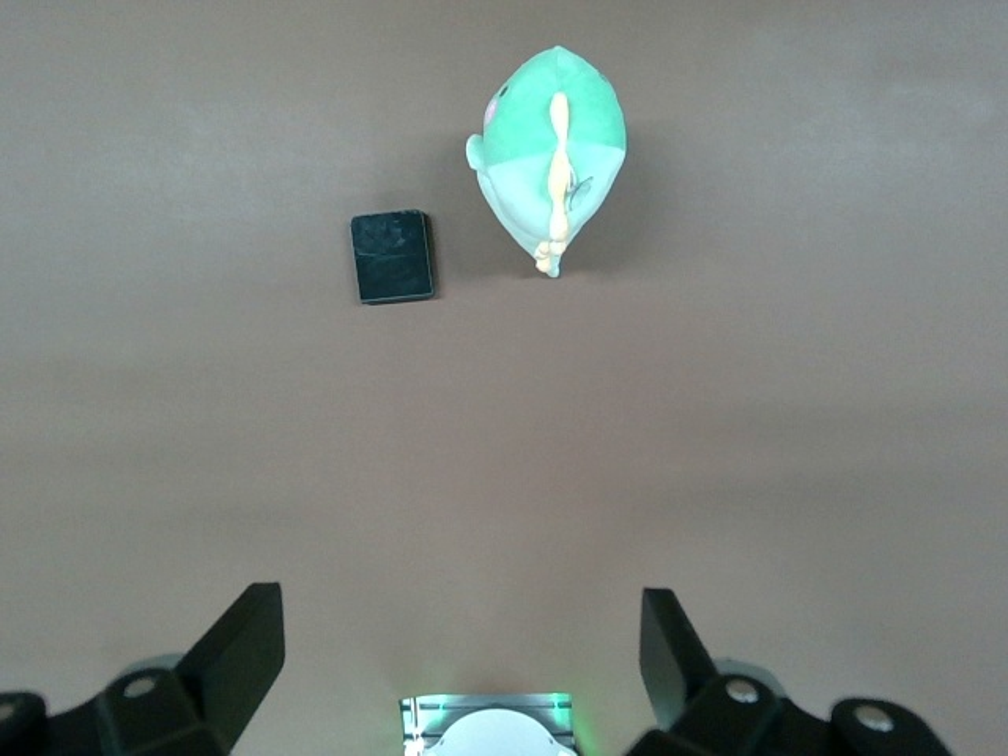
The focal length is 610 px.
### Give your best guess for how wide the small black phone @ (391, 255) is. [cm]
The real width of the small black phone @ (391, 255) is roughly 7.5 centimetres.

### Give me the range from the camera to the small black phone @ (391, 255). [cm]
The depth of the small black phone @ (391, 255) is 58.8 centimetres.

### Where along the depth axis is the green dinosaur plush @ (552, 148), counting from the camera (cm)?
The green dinosaur plush @ (552, 148) lies at roughly 40.2 centimetres from the camera.

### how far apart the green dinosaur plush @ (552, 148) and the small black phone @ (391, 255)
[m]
The green dinosaur plush @ (552, 148) and the small black phone @ (391, 255) are 0.236 metres apart.

